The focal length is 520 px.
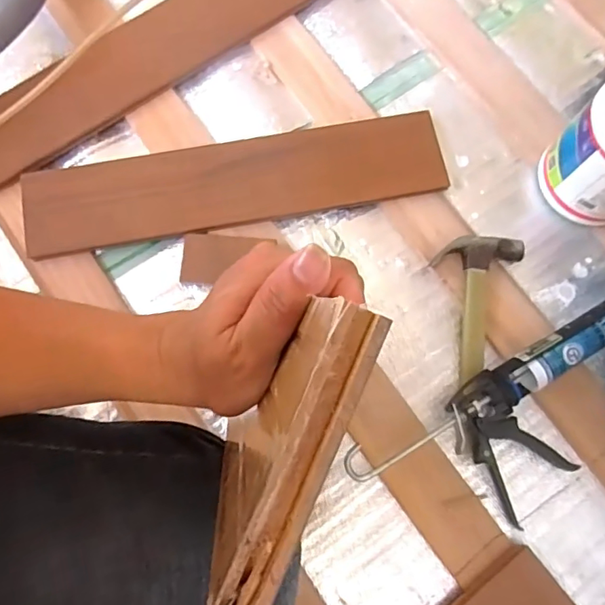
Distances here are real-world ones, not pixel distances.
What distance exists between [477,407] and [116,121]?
2.144 ft

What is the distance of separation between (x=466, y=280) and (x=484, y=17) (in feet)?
1.542

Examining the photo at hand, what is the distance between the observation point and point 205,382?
0.268 metres

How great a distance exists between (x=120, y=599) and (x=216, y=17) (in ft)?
2.696

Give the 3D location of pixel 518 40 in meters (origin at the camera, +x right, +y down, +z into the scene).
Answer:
(0.355, -0.431, 0.857)

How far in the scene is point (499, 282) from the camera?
2.375 feet

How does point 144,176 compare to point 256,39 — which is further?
point 256,39

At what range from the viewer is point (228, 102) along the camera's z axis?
0.795 m

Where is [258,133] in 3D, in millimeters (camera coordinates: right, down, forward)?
(-66, -250, 773)

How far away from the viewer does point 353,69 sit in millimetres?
821

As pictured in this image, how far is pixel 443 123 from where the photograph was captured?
794 mm

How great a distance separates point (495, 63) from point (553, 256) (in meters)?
0.333

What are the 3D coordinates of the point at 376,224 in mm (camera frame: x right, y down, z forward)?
(107, -112, 750)

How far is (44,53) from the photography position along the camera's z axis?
809 mm

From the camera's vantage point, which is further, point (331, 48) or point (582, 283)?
point (331, 48)

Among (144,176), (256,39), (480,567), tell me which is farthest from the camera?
(256,39)

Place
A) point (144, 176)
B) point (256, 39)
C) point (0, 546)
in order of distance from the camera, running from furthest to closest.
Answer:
point (256, 39), point (144, 176), point (0, 546)

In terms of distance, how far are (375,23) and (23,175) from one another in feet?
1.921

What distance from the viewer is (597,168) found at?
0.650 meters

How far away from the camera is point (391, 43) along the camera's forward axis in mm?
834

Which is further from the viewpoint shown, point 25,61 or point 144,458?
point 25,61

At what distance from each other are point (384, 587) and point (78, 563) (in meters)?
0.472

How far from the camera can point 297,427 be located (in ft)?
0.540
